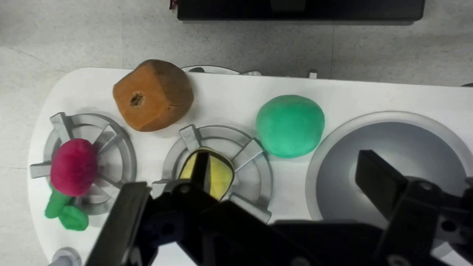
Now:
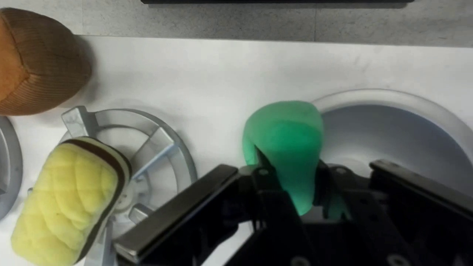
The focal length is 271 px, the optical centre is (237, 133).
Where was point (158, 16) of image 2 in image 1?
[191, 30]
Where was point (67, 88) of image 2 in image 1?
[183, 112]
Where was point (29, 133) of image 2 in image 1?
[143, 142]
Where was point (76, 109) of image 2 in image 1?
[190, 127]
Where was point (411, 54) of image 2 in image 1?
[423, 91]
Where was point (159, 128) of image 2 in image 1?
[252, 141]
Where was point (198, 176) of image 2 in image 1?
[274, 173]
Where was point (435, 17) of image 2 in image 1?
[438, 34]
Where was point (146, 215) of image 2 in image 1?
[242, 199]
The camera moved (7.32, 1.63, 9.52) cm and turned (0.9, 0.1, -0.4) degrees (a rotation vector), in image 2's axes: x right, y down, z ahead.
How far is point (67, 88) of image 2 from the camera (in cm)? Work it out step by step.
Same point in image 1: (183, 112)
Lens distortion: small
Without the rotation = (183, 112) rotated by (-0.9, -0.1, 0.4) degrees = (183, 116)
Parallax in x = 183 − 67 = 116 px
Pixels from centre = 183 − 237 = -54 px
Depth = (focal length × move right − pixels from centre × move ahead) ÷ parallax = (271 × 7.32 − (-54) × 9.52) ÷ 116 = (1983.72 − (-514.08)) ÷ 116 = 2497.8 ÷ 116 = 21.5 cm
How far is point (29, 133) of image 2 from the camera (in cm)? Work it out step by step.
Same point in image 1: (143, 142)
Lens distortion: small
Without the rotation = (143, 142) rotated by (-0.9, -0.1, 0.4) degrees = (142, 146)
Parallax in x = 142 − 29 = 113 px
Pixels from centre = 142 − 237 = -95 px
Depth = (focal length × move right − pixels from centre × move ahead) ÷ parallax = (271 × 7.32 − (-95) × 9.52) ÷ 113 = (1983.72 − (-904.4)) ÷ 113 = 2888.12 ÷ 113 = 25.6 cm
